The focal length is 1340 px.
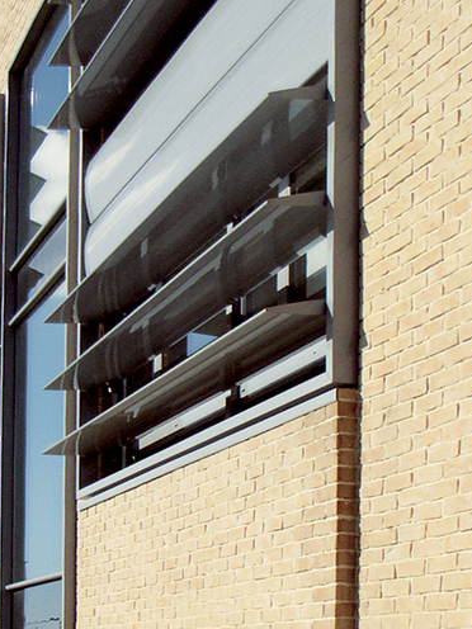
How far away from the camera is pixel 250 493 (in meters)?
6.89

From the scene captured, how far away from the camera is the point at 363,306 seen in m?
5.98

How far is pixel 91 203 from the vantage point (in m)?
10.4

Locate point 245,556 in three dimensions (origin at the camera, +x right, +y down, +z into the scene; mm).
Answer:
(51, 1251, 6909)

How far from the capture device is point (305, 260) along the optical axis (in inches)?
271

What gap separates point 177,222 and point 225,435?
170cm

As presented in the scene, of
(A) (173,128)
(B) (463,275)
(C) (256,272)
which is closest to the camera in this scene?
(B) (463,275)

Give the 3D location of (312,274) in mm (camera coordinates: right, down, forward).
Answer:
(385, -199, 6816)

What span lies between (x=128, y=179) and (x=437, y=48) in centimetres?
433

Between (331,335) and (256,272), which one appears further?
(256,272)

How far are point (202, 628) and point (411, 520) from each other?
2.47 meters

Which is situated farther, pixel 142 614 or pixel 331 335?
pixel 142 614

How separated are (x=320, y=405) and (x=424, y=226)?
3.41 feet

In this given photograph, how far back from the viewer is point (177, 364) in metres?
8.67

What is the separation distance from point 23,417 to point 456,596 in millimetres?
8735

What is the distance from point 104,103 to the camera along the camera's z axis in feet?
33.6

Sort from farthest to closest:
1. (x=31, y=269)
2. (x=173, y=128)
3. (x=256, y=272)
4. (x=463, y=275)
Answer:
(x=31, y=269), (x=173, y=128), (x=256, y=272), (x=463, y=275)

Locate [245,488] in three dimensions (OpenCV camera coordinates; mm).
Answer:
(50, 907, 6961)

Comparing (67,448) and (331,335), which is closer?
(331,335)

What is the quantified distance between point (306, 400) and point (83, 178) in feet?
16.0

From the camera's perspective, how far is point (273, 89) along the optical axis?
722cm

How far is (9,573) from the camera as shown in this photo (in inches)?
521

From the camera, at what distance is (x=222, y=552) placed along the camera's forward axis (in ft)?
23.8
